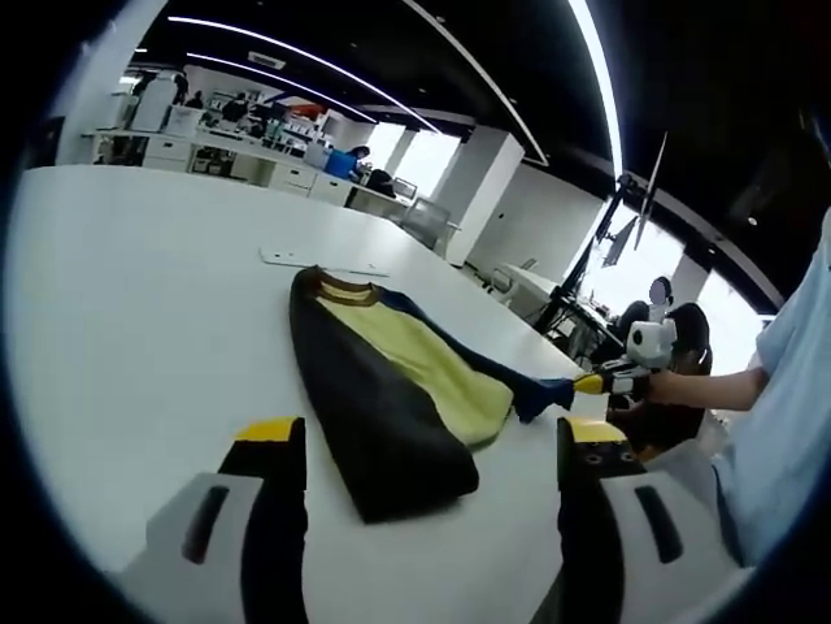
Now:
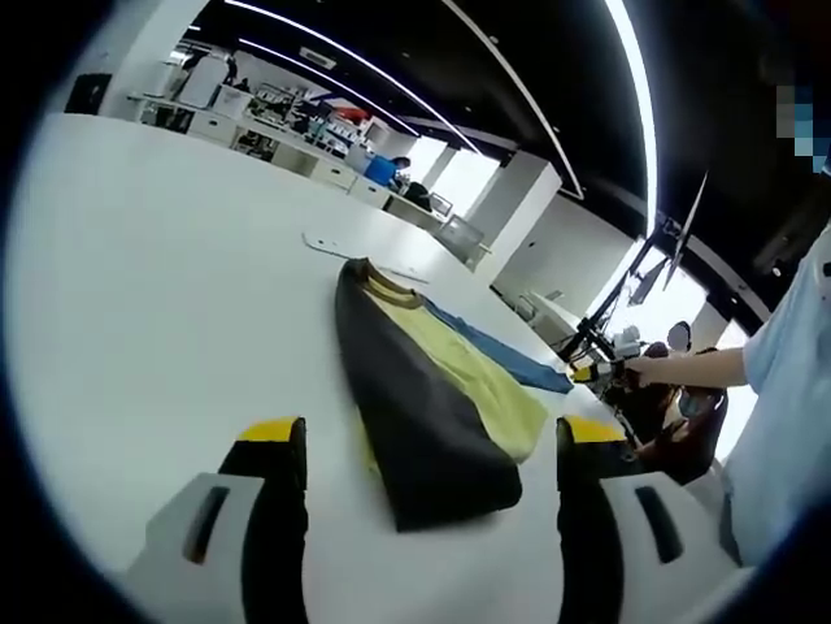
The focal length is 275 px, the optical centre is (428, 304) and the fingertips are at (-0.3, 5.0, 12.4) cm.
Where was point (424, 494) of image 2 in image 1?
[387, 488]
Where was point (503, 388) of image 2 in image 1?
[462, 373]
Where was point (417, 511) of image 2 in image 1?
[381, 504]
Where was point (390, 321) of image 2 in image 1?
[341, 324]
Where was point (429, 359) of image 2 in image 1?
[382, 356]
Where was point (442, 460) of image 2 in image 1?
[399, 454]
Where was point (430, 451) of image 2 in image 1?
[386, 446]
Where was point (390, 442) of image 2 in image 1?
[347, 441]
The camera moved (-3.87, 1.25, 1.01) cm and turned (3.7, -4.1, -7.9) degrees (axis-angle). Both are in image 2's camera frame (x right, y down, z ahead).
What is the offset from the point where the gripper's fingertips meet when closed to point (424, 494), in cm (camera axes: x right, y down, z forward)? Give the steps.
Same point in image 1: (387, 488)
Lens distortion: too large to triangulate
Depth by eye ≈ 14.7 cm
Right of the camera ≈ -0.3 cm
Down from the camera ≈ 12.3 cm
From the fingertips = (right, down, depth) - fingertips = (-0.3, 12.3, 14.7) - (-0.3, 5.0, 12.4) = (0.0, 7.3, 2.3) cm
Between the fingers? no
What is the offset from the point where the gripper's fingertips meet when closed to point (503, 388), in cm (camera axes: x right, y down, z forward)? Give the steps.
Same point in image 1: (462, 373)
Lens distortion: too large to triangulate
Depth by eye ≈ 35.2 cm
Right of the camera ≈ 10.1 cm
Down from the camera ≈ 11.3 cm
From the fingertips = (right, down, depth) - fingertips = (10.1, 11.3, 35.2) - (-0.3, 5.0, 12.4) = (10.4, 6.3, 22.8) cm
Between the fingers? no
